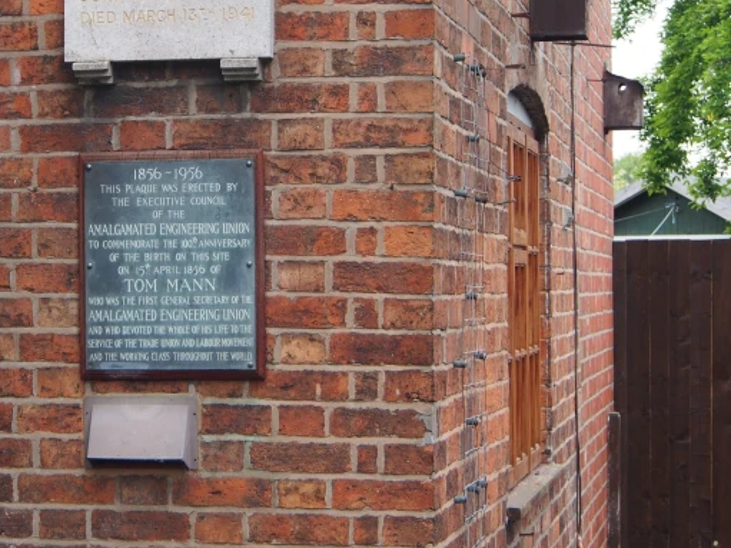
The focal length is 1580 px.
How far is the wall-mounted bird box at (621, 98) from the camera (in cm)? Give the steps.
Edges: (609, 71), (609, 131)
True size ~ 35.3 cm
Size in pixels = 131 - 71 = 60 px
Distance from the camera = focal length * true size / size in pixels = 1580 * 35.3 / 60 = 929.6 cm
